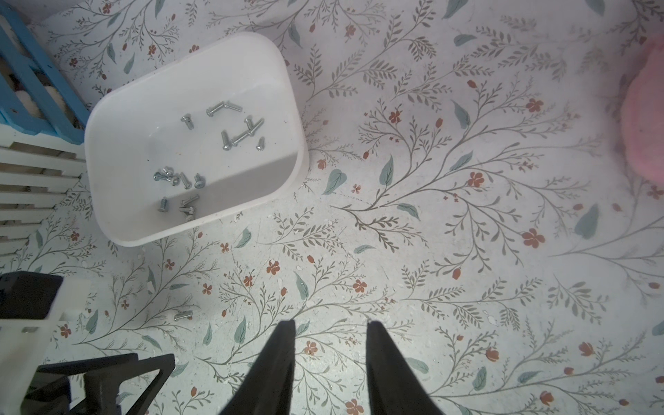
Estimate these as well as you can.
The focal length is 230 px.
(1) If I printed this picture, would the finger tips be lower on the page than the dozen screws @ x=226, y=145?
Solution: Yes.
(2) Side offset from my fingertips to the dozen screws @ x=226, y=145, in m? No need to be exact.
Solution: 0.13 m left, roughly.
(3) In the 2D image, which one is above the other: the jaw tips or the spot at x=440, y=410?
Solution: The jaw tips appear above the spot at x=440, y=410 in the 2D image.
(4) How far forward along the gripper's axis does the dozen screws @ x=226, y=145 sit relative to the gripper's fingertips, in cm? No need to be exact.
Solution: The dozen screws @ x=226, y=145 is 23 cm ahead.
